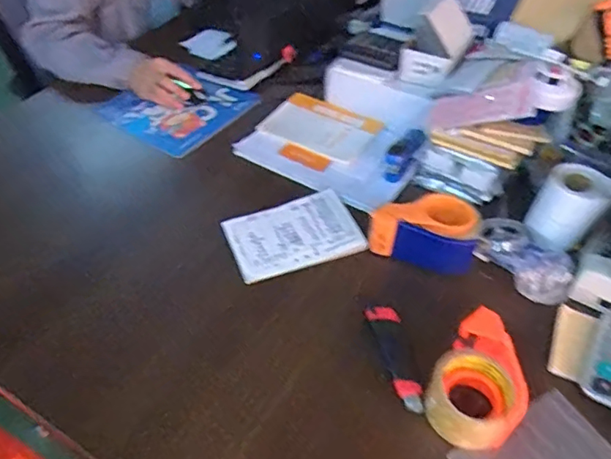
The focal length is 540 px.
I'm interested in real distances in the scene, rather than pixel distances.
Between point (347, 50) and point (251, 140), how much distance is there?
10.08 inches

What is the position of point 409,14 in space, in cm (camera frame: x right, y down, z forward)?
(20.9, -43.2, 109.0)

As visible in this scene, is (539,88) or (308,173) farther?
(308,173)

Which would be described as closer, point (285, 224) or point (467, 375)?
point (467, 375)

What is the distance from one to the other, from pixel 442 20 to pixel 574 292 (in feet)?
1.723

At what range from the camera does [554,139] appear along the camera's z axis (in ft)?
3.160

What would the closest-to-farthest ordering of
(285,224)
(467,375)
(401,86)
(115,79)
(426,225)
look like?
(467,375) < (426,225) < (285,224) < (401,86) < (115,79)

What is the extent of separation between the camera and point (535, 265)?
742 millimetres

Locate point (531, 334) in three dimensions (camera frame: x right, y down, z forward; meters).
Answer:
(0.309, 0.144, 0.739)

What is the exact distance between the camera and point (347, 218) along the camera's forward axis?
86.9cm

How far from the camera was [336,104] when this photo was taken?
3.588 ft

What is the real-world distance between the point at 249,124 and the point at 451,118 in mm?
399

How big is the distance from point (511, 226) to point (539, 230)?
0.047 metres

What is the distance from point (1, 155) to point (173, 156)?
0.372 m

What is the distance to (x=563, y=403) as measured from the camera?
65.3 cm

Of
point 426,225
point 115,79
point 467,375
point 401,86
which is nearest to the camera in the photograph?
point 467,375

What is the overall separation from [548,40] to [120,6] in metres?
1.101

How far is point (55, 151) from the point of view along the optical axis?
108.2 cm

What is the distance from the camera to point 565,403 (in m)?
0.653

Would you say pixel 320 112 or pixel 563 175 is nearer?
pixel 563 175

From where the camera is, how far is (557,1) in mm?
947

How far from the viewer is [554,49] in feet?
3.021

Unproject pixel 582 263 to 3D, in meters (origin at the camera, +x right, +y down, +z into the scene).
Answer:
(0.386, 0.047, 0.755)
